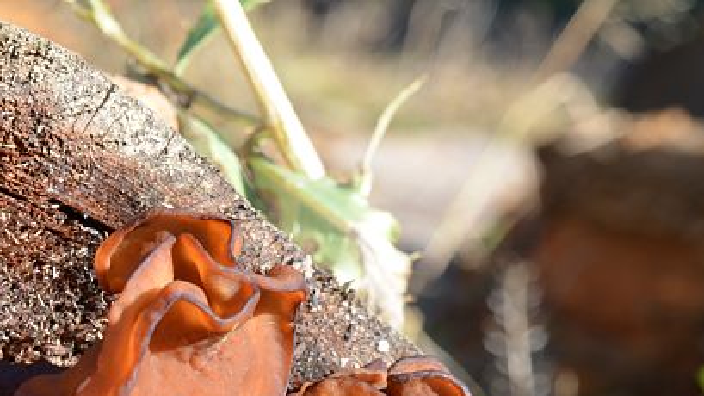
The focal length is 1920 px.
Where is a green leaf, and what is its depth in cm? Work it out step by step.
Location: (339, 233)
Edges: (253, 155), (405, 293)
Size in the image = √((405 - 253)² + (293 - 155)²) = 205 px
Physical size ≈ 5.4 cm
Distance from the camera = focal length · physical size / size in the image = 1920 · 5.4 / 205 = 50.6 cm
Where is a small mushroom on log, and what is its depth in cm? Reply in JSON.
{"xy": [167, 365], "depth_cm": 37.6}
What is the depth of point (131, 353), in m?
0.365
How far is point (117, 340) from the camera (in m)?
0.366
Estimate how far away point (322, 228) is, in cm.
50.6
